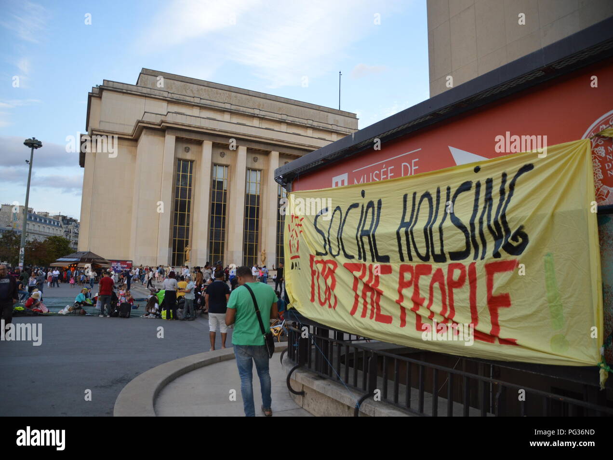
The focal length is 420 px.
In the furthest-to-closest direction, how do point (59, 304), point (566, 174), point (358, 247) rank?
point (59, 304)
point (358, 247)
point (566, 174)

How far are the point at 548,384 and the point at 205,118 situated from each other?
46020mm

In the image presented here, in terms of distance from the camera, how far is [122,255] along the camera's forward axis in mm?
48884

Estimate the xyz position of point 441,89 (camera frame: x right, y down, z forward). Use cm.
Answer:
(419, -435, 1289)

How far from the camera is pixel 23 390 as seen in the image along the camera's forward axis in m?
6.35

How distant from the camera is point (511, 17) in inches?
421

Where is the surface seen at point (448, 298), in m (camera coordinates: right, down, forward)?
(1.36, 0.65, 3.98)

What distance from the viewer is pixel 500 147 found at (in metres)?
4.38

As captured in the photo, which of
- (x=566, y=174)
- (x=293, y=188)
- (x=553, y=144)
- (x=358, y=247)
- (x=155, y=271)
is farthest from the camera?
(x=155, y=271)

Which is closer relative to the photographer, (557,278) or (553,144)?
(557,278)

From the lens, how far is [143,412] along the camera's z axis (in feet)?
17.1

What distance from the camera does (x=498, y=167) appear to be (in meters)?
3.68

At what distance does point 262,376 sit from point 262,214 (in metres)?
44.9

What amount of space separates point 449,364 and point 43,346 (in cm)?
911

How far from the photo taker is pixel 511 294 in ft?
11.3

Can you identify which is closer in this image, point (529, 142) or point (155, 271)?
point (529, 142)

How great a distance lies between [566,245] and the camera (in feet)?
10.1

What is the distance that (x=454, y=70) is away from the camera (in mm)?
12425

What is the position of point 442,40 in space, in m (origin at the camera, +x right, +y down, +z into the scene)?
(4.29, -6.00, 13.15)

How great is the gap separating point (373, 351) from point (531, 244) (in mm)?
2070

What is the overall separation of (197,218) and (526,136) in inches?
1735

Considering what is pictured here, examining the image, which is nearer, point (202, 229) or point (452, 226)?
point (452, 226)

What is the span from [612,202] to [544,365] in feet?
4.53
